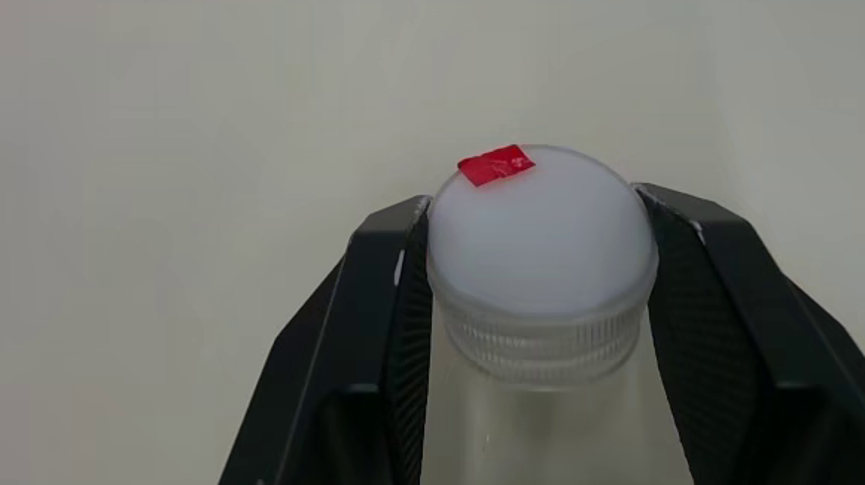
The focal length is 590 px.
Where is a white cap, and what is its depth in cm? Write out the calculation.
Location: (541, 255)
Opposite edges: (441, 304), (650, 230)
Apparent span = √((650 − 441)² + (304 − 230)²) = 222 px
True span ≈ 3.2 cm
Distance from the camera = focal length × true span ÷ apparent span = 590 × 3.2 ÷ 222 = 8.5 cm
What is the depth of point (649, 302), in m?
0.089
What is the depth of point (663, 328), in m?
0.083
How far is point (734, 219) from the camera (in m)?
0.074
